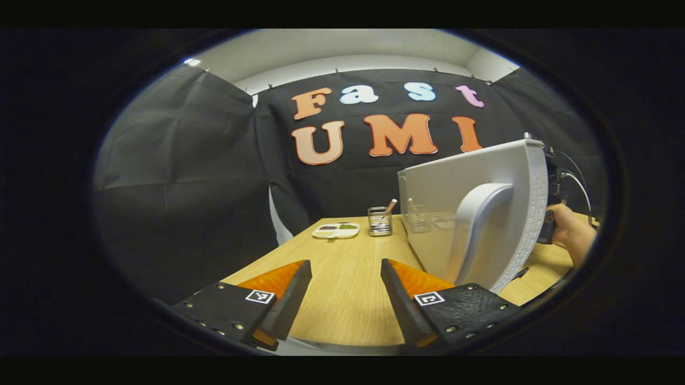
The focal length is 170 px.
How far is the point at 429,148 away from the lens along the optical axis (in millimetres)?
828

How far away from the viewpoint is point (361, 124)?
884 mm

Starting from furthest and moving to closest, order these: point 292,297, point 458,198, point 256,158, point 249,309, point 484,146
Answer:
point 256,158 → point 484,146 → point 458,198 → point 292,297 → point 249,309

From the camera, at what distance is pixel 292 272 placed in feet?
0.402

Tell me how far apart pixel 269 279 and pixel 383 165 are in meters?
0.889

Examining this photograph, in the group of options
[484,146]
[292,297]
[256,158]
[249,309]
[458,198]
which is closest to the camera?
[249,309]

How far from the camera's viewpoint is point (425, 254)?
286mm

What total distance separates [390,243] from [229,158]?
36.12 inches

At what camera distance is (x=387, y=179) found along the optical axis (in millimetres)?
921

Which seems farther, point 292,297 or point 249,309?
point 292,297

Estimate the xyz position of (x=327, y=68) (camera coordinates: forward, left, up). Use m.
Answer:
(1.002, 0.121, 1.162)

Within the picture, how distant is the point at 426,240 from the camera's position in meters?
0.287

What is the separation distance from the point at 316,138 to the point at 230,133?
53.1cm

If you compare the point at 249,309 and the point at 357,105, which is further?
the point at 357,105

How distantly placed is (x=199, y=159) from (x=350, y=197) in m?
0.853

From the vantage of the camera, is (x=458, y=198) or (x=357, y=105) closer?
(x=458, y=198)

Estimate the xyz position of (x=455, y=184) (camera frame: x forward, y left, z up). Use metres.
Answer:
(0.180, -0.140, 0.017)

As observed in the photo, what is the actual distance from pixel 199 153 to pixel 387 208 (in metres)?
0.879

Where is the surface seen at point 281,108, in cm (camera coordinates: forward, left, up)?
(98.1, 42.1, 68.3)

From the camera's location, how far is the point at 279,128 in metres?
1.025

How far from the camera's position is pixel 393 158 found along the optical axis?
0.886 m

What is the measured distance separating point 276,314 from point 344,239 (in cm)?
50.4

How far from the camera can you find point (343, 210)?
101.1 centimetres
